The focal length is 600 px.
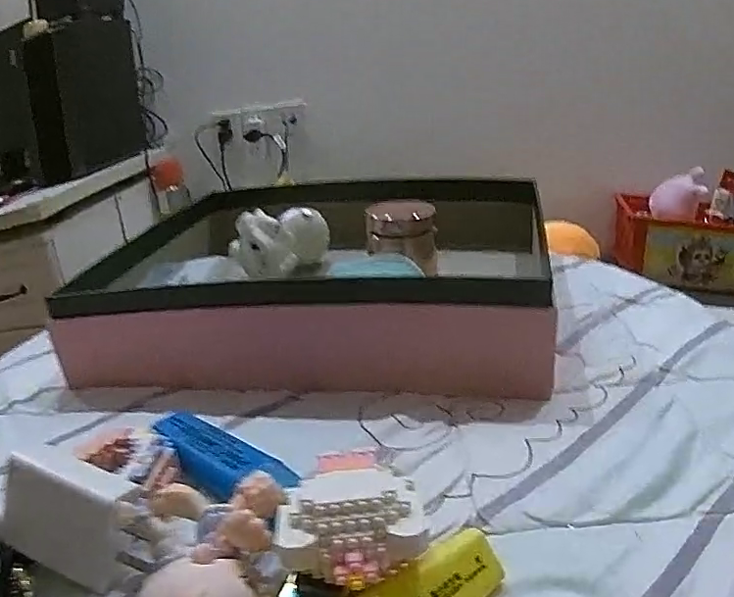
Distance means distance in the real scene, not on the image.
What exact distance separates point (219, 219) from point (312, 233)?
0.390ft

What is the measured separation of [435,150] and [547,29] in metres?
0.39

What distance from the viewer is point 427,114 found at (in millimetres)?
1357

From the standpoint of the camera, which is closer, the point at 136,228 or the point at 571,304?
the point at 571,304

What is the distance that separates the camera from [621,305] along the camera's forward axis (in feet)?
1.17

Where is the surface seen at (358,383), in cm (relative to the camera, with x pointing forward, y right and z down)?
(28.8, -0.4, 4.1)

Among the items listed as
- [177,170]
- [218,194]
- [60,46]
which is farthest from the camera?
[177,170]

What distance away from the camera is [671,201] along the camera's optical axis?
1.16 metres

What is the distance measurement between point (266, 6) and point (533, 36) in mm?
611

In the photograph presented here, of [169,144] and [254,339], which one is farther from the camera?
[169,144]

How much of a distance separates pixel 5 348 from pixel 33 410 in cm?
105.0

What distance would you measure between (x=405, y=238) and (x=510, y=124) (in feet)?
3.50

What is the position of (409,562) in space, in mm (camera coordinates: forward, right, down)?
(157, 11, 73)

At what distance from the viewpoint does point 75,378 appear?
0.33 m

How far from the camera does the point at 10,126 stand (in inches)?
53.72

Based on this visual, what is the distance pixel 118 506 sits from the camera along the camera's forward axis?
0.587 feet

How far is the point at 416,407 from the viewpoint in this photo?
269mm

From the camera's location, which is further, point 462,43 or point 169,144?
point 169,144

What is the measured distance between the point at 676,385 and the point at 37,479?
0.917ft

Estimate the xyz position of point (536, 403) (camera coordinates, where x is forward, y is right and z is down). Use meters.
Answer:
(0.263, 0.077, 0.046)

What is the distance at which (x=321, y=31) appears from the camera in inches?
52.21

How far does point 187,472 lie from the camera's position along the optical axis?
0.24 metres

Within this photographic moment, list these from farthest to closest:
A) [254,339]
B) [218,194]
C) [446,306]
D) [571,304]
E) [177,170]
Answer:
[177,170]
[218,194]
[571,304]
[254,339]
[446,306]
